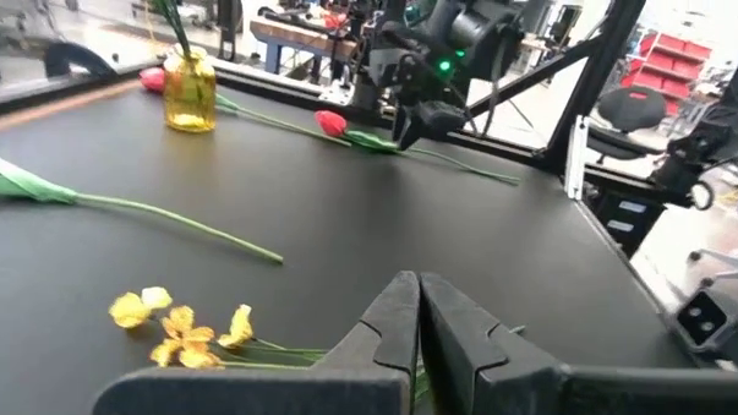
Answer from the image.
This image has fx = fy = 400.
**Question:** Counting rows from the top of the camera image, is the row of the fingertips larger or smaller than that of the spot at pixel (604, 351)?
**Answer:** smaller

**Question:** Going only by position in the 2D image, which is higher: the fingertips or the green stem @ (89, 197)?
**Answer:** the green stem @ (89, 197)

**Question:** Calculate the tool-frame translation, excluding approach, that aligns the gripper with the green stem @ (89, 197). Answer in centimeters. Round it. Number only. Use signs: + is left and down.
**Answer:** (27, 4)

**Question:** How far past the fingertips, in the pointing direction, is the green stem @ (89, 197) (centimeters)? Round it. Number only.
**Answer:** 23

